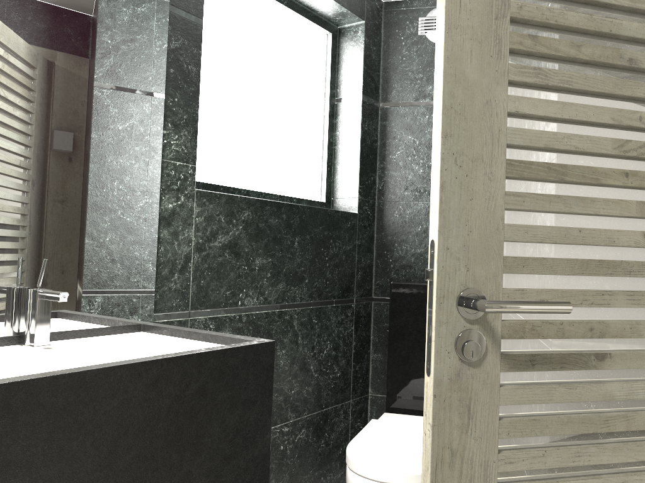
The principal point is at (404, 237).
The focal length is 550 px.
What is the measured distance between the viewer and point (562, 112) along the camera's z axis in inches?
45.3

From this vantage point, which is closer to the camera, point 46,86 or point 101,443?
point 101,443

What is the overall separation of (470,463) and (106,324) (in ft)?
4.25

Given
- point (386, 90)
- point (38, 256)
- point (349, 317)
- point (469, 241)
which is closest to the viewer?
point (469, 241)

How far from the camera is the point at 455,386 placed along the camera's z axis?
1.07 metres

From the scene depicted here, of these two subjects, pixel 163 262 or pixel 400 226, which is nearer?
pixel 163 262

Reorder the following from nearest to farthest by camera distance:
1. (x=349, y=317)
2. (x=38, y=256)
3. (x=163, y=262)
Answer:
(x=38, y=256), (x=163, y=262), (x=349, y=317)

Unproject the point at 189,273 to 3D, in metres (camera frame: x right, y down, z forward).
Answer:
(-0.82, 0.14, 2.08)

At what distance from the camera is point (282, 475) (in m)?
2.53

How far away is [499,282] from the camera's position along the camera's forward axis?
1.10 metres

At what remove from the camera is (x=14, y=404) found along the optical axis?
40.5 inches

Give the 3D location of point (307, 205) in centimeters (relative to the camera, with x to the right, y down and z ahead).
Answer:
(-47, -15, 265)

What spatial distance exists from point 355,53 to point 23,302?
2102 millimetres

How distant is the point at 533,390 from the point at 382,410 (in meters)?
2.13

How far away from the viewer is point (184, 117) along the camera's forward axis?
2.06 m

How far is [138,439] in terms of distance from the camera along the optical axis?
124 centimetres

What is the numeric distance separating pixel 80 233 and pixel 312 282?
3.83 ft

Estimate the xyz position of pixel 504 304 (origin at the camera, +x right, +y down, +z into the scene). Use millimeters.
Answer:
(182, 124, 1012)

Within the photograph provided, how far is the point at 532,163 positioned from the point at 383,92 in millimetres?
2201

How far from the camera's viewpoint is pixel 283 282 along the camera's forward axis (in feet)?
8.26

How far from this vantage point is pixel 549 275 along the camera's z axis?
116 centimetres

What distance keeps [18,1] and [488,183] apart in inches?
56.4
